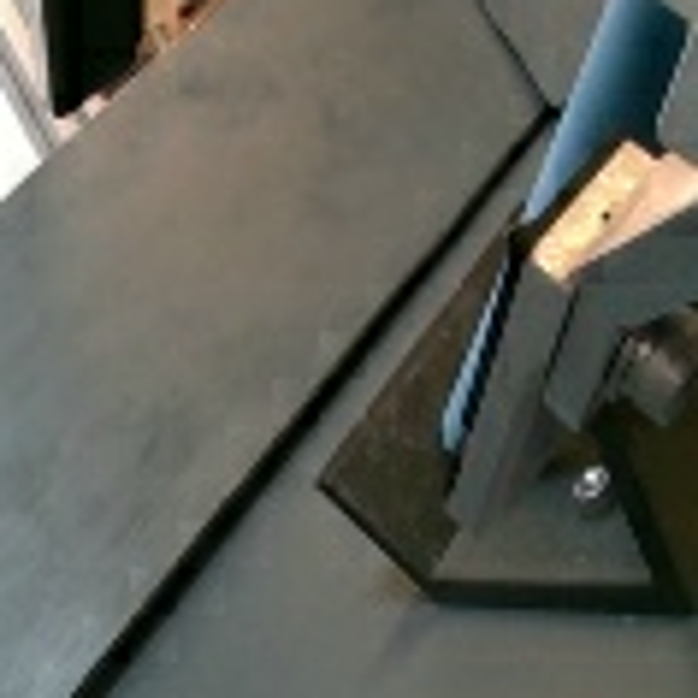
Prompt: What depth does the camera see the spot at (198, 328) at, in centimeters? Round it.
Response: 45 cm

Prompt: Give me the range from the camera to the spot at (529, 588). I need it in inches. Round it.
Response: 9 in

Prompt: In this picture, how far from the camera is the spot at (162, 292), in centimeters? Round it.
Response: 46 cm

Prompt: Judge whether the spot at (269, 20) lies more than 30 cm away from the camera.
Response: Yes

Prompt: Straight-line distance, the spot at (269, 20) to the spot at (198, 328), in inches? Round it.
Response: 8 in

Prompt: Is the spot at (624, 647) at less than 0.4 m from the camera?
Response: Yes

